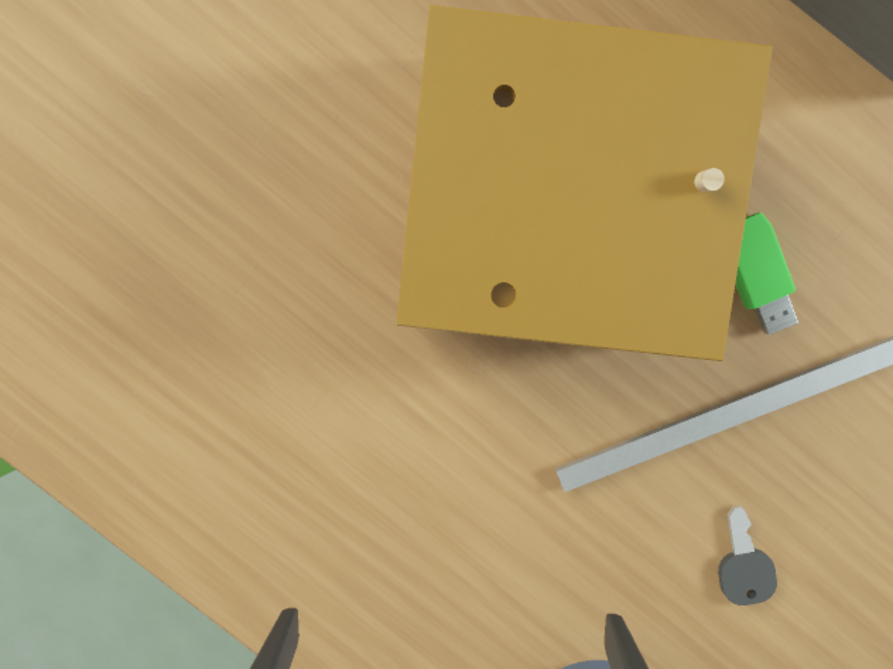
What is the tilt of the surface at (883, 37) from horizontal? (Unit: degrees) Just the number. 90
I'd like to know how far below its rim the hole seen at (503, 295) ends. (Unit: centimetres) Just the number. 0.4
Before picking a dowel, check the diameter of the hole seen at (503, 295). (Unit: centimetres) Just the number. 0.8
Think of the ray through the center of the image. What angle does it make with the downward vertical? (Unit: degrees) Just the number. 7
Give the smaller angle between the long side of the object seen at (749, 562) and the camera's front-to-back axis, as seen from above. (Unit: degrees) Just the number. 11
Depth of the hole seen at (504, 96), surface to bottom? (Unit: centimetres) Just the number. 0.6
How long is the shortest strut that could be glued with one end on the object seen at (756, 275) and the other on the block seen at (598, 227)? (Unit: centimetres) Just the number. 1.3
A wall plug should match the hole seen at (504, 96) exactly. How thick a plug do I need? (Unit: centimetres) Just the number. 0.7
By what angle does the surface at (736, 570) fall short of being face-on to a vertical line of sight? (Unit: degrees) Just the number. 0
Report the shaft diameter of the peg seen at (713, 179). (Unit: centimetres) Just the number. 0.6
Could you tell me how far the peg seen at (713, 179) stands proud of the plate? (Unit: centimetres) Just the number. 0.6
